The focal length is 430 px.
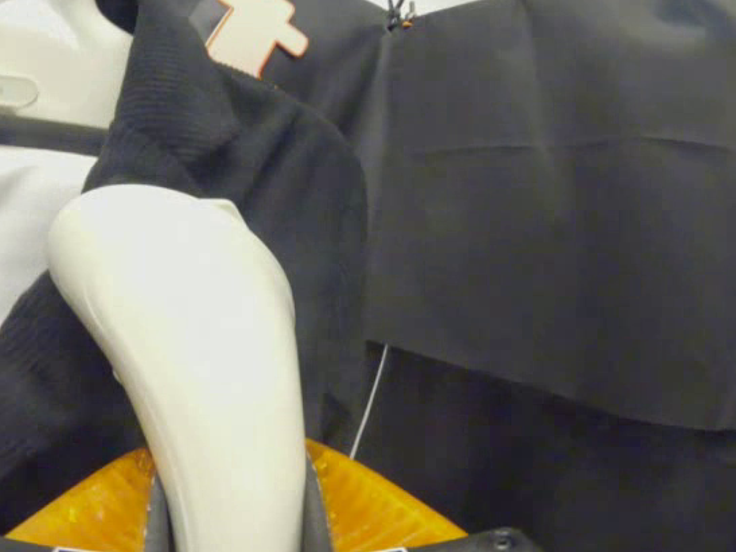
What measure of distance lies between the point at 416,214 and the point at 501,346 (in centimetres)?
28.5

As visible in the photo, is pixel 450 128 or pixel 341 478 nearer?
pixel 341 478

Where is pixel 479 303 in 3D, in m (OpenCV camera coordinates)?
(0.168, 0.046, 0.628)

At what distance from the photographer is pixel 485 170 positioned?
25.37 inches

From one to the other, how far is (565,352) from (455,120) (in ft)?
1.48

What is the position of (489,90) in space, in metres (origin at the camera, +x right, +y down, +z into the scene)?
(0.225, -0.343, 0.646)

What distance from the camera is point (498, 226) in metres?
0.62

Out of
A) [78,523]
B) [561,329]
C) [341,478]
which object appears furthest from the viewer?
[561,329]

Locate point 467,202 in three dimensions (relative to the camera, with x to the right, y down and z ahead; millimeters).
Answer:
(160, -127, 660)

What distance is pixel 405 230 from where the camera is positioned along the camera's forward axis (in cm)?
73.3

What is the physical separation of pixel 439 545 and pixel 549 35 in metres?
0.77

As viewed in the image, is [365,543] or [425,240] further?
[425,240]

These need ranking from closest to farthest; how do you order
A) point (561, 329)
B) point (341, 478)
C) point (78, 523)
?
point (78, 523)
point (341, 478)
point (561, 329)

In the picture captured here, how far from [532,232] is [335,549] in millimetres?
574

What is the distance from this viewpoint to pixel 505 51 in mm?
625

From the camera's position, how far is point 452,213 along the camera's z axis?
678mm

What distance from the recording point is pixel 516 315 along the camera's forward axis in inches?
23.12

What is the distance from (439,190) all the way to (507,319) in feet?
0.86

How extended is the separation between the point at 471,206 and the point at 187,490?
2.063 ft

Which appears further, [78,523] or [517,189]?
[517,189]

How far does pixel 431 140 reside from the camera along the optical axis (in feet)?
2.36

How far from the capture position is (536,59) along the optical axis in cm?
58.5

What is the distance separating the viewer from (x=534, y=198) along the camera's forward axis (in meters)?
0.58
